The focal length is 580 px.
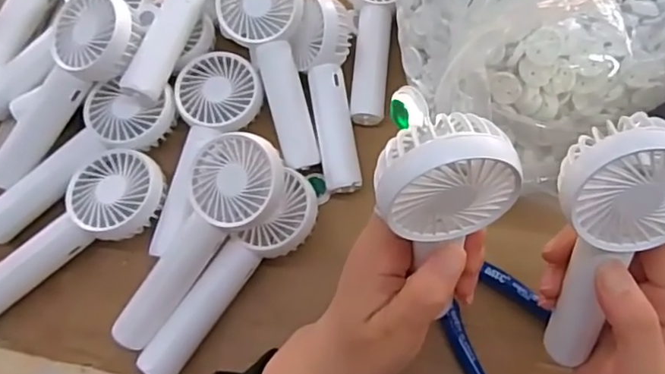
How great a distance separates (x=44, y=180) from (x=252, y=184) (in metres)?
0.154

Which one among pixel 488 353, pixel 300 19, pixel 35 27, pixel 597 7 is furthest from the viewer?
pixel 35 27

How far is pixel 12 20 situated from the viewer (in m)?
0.461

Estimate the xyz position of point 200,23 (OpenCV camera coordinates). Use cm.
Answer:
(-9.2, -11.8, 42.8)

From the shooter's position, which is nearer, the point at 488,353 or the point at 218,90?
the point at 488,353

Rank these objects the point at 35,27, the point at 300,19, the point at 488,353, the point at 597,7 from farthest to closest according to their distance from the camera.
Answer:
the point at 35,27 > the point at 300,19 > the point at 488,353 > the point at 597,7

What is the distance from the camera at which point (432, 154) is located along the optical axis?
21.1cm

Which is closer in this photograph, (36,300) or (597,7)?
(597,7)

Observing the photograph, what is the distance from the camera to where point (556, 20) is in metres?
0.309

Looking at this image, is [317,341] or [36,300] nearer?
[317,341]

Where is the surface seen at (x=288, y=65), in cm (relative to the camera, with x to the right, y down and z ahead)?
(-2.9, -8.5, 40.9)

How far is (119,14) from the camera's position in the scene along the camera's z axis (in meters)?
0.395

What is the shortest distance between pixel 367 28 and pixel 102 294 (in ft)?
0.833

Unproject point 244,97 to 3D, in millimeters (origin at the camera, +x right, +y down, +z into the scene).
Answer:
(-59, -63, 414)

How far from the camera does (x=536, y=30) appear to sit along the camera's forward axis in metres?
0.315

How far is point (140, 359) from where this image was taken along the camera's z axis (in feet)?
1.237

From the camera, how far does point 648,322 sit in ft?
0.754

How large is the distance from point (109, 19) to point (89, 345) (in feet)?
0.681

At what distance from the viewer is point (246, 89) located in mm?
416

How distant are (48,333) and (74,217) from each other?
0.249 ft

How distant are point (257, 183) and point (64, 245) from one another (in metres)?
0.135

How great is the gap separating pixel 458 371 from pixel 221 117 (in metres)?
0.229

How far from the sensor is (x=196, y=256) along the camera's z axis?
379mm
